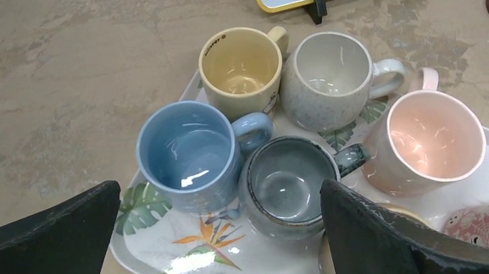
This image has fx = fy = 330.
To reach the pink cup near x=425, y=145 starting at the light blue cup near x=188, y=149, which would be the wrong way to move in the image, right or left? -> left
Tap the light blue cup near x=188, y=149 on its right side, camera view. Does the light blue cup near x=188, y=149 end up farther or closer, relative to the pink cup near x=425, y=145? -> farther
